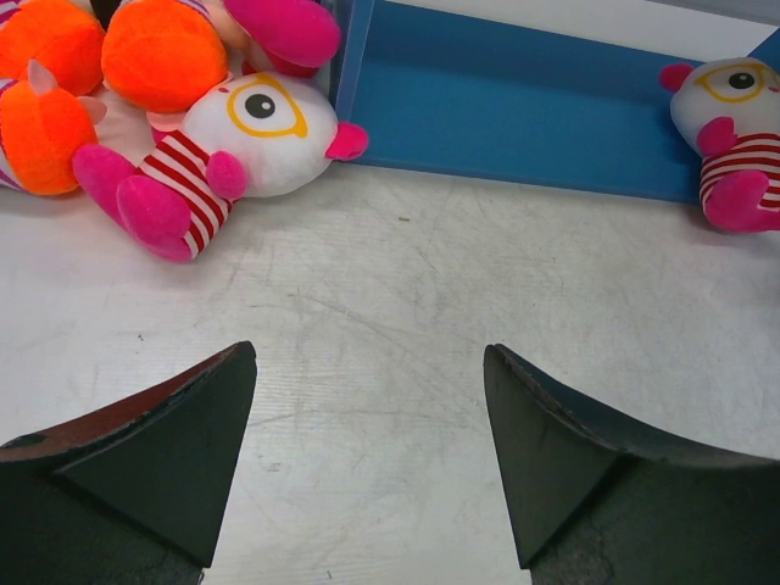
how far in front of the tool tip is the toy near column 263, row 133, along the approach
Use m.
0.211 metres
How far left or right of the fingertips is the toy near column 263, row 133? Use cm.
8.3 centimetres left
